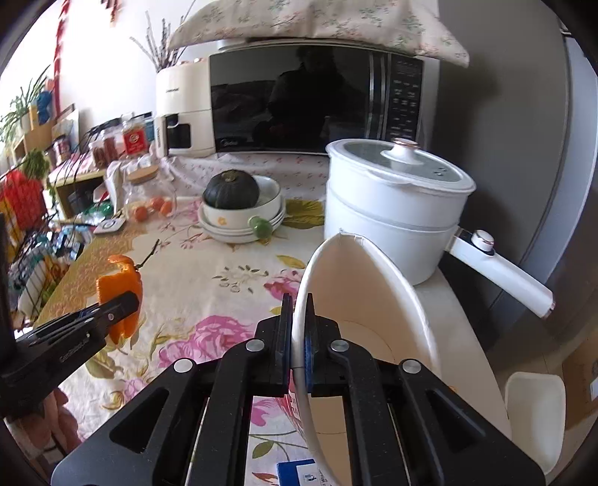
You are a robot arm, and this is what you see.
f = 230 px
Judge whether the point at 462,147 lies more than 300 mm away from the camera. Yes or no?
yes
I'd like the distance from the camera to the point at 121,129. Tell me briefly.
Close to 603 mm.
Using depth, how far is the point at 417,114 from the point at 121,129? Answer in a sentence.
It comes to 969 mm.
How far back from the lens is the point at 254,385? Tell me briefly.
About 65 mm from the camera.
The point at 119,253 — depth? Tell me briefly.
About 380 mm from the camera.
